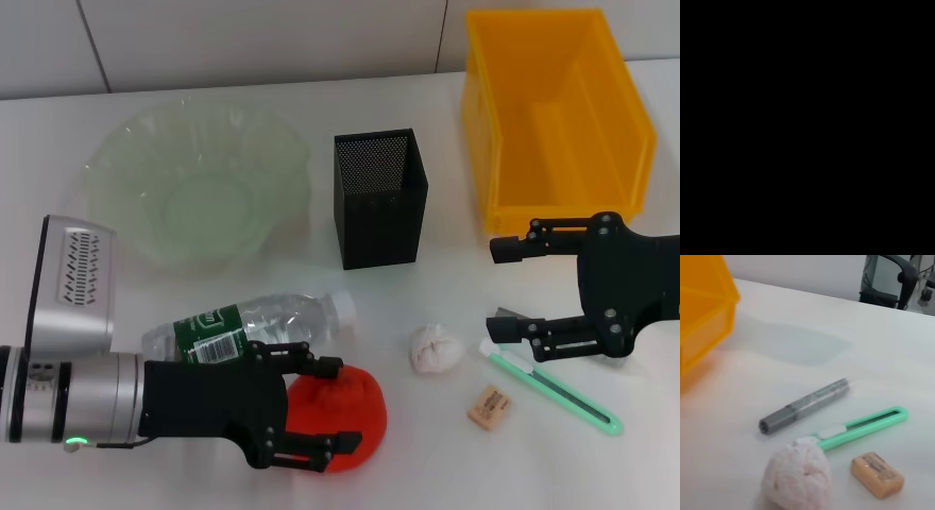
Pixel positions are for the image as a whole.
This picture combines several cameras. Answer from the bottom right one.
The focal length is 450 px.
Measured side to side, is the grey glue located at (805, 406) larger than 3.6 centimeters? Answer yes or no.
No.
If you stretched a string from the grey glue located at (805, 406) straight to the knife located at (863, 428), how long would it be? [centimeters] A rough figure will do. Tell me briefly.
Around 5 centimeters.
